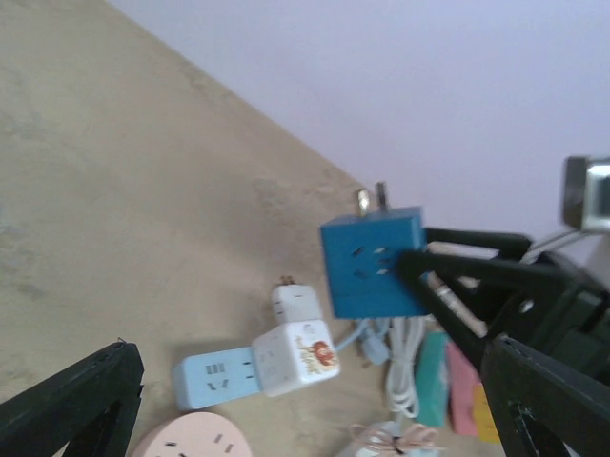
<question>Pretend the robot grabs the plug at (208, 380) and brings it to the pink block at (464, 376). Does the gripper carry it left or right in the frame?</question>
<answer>right</answer>
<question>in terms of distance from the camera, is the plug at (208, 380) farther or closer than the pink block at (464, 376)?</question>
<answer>closer</answer>
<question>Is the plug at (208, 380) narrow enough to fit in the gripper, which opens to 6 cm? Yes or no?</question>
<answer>yes</answer>
